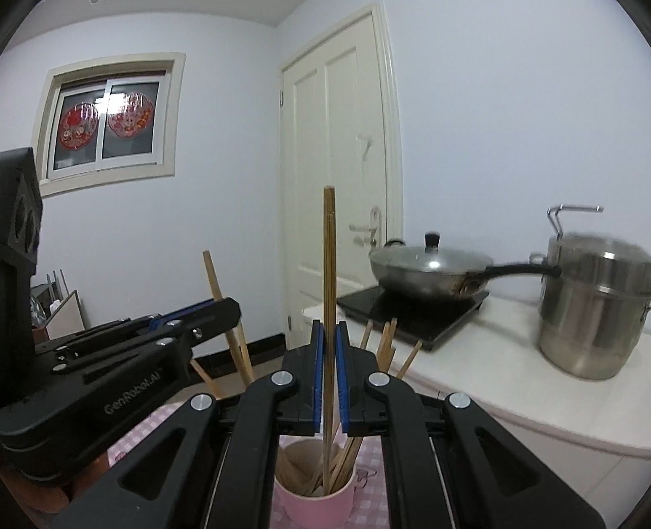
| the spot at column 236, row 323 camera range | 14.4 cm |
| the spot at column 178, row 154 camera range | 124.7 cm |
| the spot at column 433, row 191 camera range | 81.5 cm |
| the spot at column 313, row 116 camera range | 124.3 cm |
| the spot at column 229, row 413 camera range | 6.7 cm |
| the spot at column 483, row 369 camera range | 36.5 cm |
